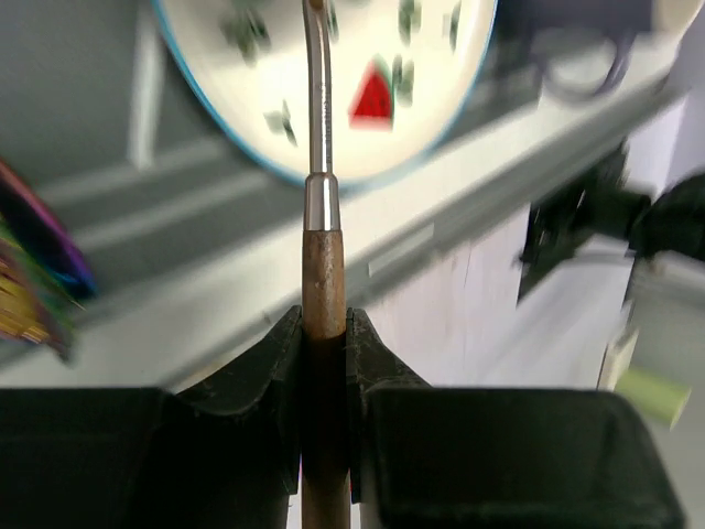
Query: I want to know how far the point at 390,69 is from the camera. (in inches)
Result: Roughly 9.5 in
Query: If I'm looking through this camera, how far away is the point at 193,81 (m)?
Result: Roughly 0.168 m
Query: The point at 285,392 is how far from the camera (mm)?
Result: Roughly 89 mm
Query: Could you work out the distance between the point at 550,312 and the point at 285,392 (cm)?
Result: Roughly 54.5 cm
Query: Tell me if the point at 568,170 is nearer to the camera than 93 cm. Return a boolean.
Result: True
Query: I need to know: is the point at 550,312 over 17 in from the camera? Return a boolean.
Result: True
